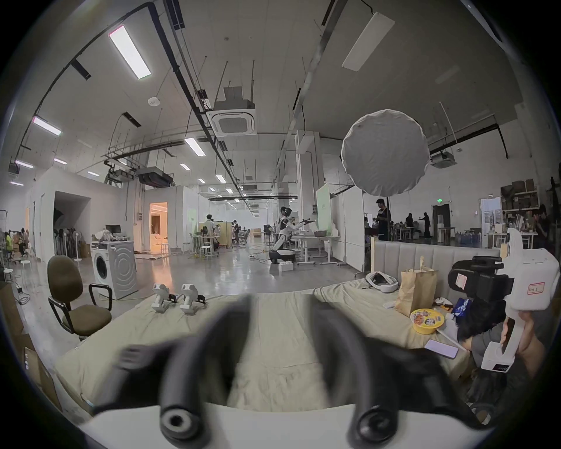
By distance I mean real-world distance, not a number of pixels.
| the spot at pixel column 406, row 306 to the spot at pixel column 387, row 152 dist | 1.2m |
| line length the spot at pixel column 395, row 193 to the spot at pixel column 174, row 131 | 7.5m |
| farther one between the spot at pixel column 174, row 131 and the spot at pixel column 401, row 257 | the spot at pixel column 174, row 131 |
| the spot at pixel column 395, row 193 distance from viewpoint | 1.4m |
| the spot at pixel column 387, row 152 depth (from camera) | 1.1m |
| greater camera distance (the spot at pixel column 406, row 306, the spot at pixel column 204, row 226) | the spot at pixel column 204, row 226 |
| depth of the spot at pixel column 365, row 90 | 3.6m |
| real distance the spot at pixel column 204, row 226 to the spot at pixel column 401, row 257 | 6.4m |
